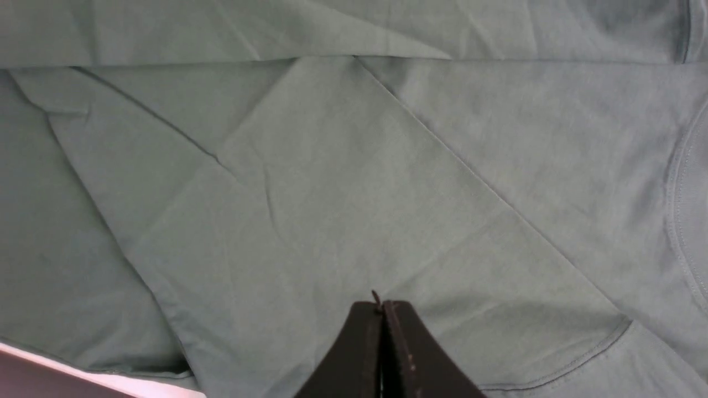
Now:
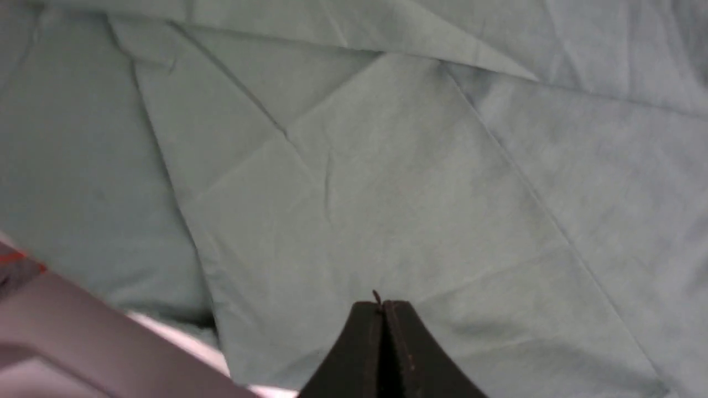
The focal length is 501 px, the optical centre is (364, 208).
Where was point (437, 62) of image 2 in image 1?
[351, 58]
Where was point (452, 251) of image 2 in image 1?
[404, 238]
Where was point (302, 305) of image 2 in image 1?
[270, 323]
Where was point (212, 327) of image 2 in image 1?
[187, 369]
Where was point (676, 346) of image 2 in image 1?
[629, 281]
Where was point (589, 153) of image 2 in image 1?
[512, 118]
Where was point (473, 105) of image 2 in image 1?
[394, 93]
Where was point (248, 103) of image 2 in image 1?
[172, 136]
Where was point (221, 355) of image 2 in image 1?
[202, 394]
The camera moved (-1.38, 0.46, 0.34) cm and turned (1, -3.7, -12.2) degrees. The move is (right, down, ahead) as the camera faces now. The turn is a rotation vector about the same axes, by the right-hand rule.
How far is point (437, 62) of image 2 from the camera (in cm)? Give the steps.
In image 1: (351, 58)
Lens distortion: small
With the camera's turn undone = (351, 58) rotated by (-1, 3.7, 12.2) degrees = (414, 71)
Shift in x = 414 − 437 = -23 px
Pixels from centre = 414 − 364 = 50 px
Depth = (focal length × move right − pixels from centre × move ahead) ÷ shift = (501 × (-1.38) − 50 × 0.34) ÷ (-23) = (-691.38 − 17) ÷ (-23) = -708.38 ÷ (-23) = 30.8 cm
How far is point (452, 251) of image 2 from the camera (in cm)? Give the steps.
In image 1: (404, 238)
Lens distortion: small
With the camera's turn undone = (404, 238) rotated by (-1, 3.7, 12.2) degrees = (428, 258)
Shift in x = 428 − 452 = -24 px
Pixels from centre = 428 − 364 = 64 px
Depth = (focal length × move right − pixels from centre × move ahead) ÷ shift = (501 × (-1.38) − 64 × 0.34) ÷ (-24) = (-691.38 − 21.76) ÷ (-24) = -713.14 ÷ (-24) = 29.7 cm
